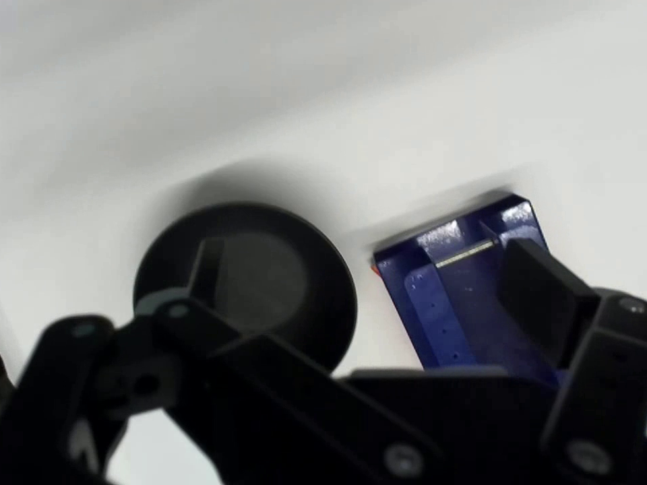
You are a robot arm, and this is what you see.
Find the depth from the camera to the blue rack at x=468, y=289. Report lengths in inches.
From the lens, the blue rack at x=468, y=289 is about 16.6 inches away.
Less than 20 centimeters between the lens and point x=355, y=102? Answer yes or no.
no
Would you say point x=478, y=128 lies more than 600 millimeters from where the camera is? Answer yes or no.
no
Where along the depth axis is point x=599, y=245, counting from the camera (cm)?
Point x=599, y=245 is at a depth of 41.7 centimeters.
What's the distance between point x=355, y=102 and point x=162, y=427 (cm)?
The estimated distance from point x=162, y=427 to point x=355, y=102 is 35.4 centimeters.
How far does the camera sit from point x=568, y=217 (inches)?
Seen from the camera, point x=568, y=217 lies at a depth of 16.3 inches.
